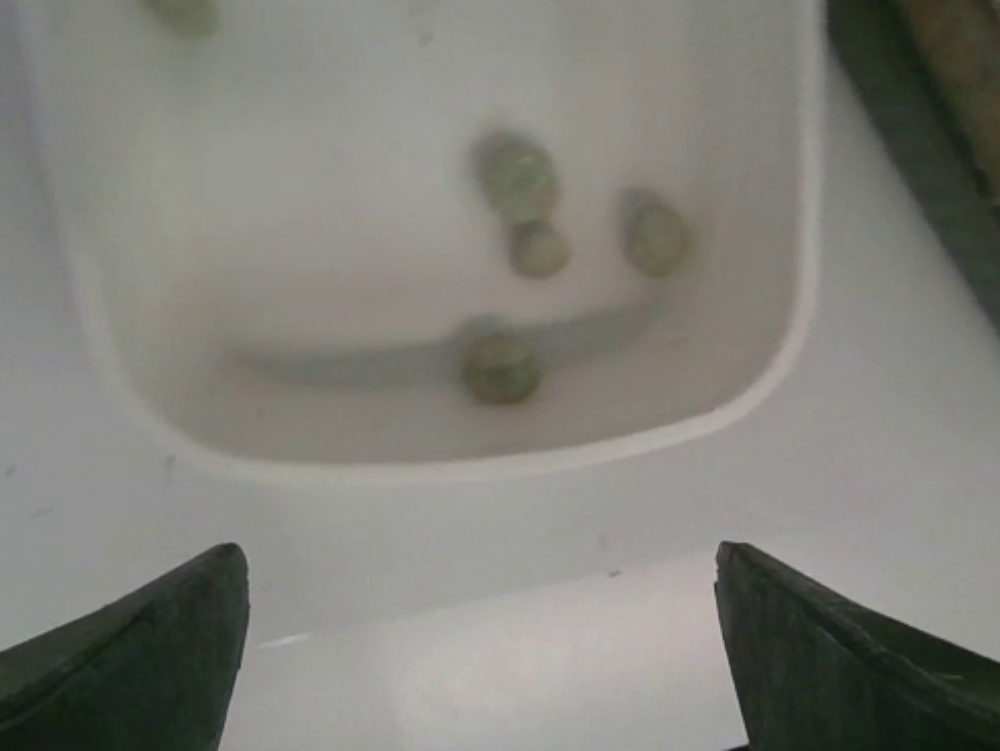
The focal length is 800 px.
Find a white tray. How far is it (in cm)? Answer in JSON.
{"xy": [284, 239], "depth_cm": 34.8}
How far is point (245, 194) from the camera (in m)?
0.343
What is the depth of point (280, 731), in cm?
37.9
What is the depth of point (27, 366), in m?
0.337
